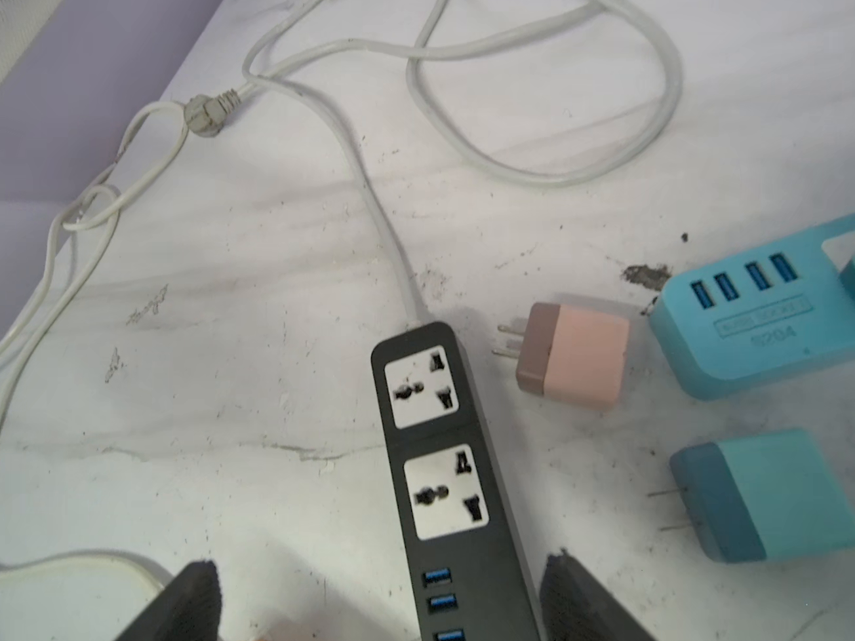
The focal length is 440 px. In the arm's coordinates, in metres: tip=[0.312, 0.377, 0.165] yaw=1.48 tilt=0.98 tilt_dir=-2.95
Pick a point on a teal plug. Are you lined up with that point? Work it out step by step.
Teal plug: pixel (765, 501)
Spot straight below the gripper: (475, 567)
Gap right in the image ~ 0.111 m
Gap up in the image ~ 0.020 m
Image right, in the arm's axes = (cos(yaw), sin(yaw)) = (cos(1.48), sin(1.48)) = (0.091, 0.996)
Image up, in the arm's axes = (-sin(yaw), cos(yaw)) = (-0.996, 0.091)
Move = gap right * image right + gap up * image up = 0.111 * (0.091, 0.996) + 0.020 * (-0.996, 0.091) = (-0.010, 0.112) m
New position = tip + move = (0.312, 0.377) + (-0.010, 0.112) = (0.302, 0.489) m
Length of the move = sqrt((-0.010)**2 + 0.112**2) = 0.112 m
Lined up (within 0.02 m)? 0.112 >= 0.02, so no
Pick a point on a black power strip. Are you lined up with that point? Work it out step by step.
Black power strip: pixel (468, 577)
Spot straight below the gripper: (475, 567)
Gap right in the image ~ -0.004 m
Gap up in the image ~ -0.004 m
Image right, in the arm's axes = (cos(yaw), sin(yaw)) = (cos(1.48), sin(1.48)) = (0.091, 0.996)
Image up, in the arm's axes = (-sin(yaw), cos(yaw)) = (-0.996, 0.091)
Move = gap right * image right + gap up * image up = -0.004 * (0.091, 0.996) + (-0.004) * (-0.996, 0.091) = (0.004, -0.004) m
New position = tip + move = (0.312, 0.377) + (0.004, -0.004) = (0.316, 0.373) m
Length of the move = sqrt(0.004**2 + (-0.004)**2) = 0.006 m
Lined up (within 0.02 m)? 0.006 < 0.02, so yes
